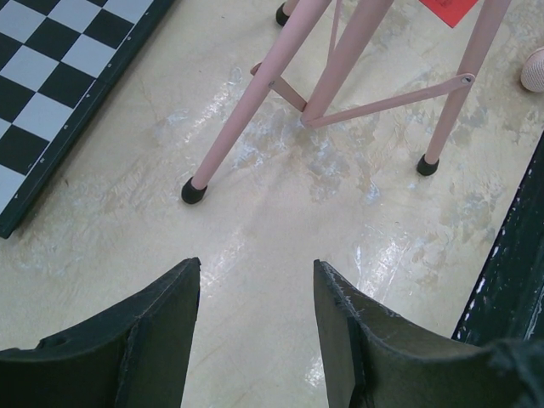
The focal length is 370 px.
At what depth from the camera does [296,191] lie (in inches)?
14.29

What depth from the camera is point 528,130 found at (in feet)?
1.45

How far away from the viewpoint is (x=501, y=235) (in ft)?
1.28

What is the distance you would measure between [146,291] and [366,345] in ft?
0.21

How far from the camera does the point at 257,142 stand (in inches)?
14.60

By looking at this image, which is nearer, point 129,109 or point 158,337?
point 158,337

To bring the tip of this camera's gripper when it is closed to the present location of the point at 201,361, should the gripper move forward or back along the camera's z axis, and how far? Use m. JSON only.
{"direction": "forward", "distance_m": 0.157}

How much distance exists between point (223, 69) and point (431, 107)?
0.24m

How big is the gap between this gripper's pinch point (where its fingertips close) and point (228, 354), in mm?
194

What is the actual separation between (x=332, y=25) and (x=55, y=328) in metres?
0.42

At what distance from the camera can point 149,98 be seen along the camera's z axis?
363 mm

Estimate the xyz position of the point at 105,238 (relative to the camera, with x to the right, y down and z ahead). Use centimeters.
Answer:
(-14.5, 3.0, 31.9)

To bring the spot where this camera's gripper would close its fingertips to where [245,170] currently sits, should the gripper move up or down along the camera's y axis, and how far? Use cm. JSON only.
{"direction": "up", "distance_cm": 5.8}

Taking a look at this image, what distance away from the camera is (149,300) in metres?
0.10

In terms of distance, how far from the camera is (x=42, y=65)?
331 mm

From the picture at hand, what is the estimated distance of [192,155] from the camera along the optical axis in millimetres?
354

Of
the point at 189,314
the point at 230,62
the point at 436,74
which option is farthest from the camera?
the point at 436,74

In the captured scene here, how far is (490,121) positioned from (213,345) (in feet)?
1.31

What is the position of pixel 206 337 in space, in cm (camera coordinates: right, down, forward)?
(-5.5, 11.4, 31.1)

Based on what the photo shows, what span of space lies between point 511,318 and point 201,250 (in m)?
0.32

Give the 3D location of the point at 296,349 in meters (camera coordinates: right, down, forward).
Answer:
(0.021, 0.129, 0.321)

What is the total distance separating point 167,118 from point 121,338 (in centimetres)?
31.6

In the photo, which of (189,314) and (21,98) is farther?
(21,98)

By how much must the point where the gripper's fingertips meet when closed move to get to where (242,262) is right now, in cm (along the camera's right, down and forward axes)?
(-2.0, 2.8, 18.6)

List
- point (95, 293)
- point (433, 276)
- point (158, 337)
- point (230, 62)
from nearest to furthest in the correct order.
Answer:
point (158, 337)
point (95, 293)
point (433, 276)
point (230, 62)

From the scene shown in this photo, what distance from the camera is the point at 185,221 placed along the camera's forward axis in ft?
1.10
